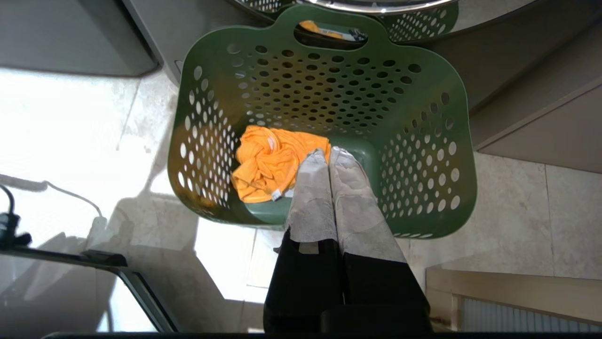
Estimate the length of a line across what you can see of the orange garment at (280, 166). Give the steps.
True span ≈ 14.7 cm
Edges: (276, 198), (285, 130)
Span in pixels = √((285 - 276)² + (198 - 130)²) = 69 px
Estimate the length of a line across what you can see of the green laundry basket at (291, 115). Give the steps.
True span ≈ 38.8 cm
Edges: (176, 108), (468, 128)
Span in pixels = √((468 - 176)² + (128 - 108)²) = 293 px
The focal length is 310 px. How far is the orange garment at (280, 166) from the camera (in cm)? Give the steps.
Distance from the camera = focal length × true span / span in pixels = 310 × 14.7 / 69 = 66.0 cm
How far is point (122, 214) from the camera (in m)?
0.619
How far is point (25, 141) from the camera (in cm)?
64.5
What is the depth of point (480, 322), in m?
0.459
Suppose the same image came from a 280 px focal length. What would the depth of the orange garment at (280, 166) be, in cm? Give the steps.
Distance from the camera = focal length × true span / span in pixels = 280 × 14.7 / 69 = 59.7 cm
